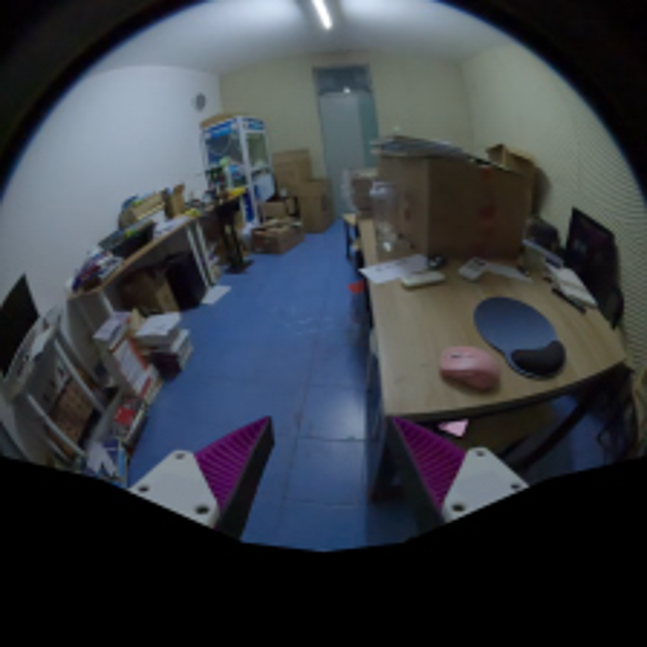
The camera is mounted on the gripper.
**In terms of distance from the camera, does the wooden desk at (434, 324) exceed the point at (388, 163)? Return JSON.**
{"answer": false}

**Is a door in the frame? Return JSON.**
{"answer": true}

**The point at (443, 264) vs the pink mouse at (469, 368): how much deeper into the scene is the first, in m? Return JSON.**
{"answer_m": 0.325}

